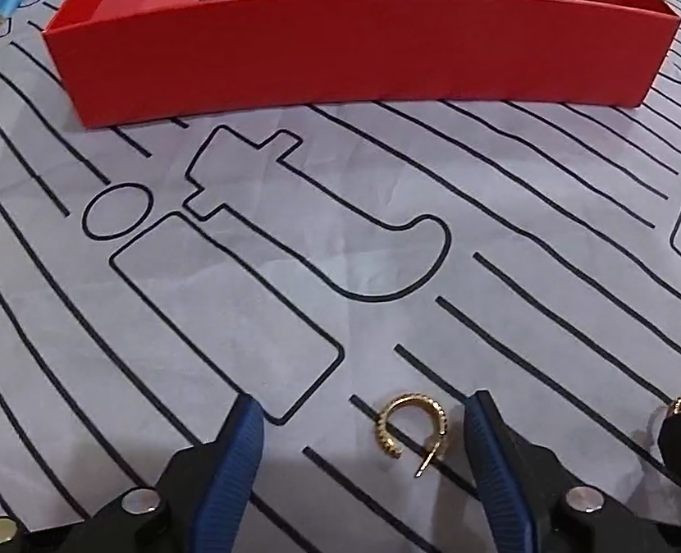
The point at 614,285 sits 14cm from the camera.
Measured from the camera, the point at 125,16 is 14cm away.
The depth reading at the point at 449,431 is 12cm.
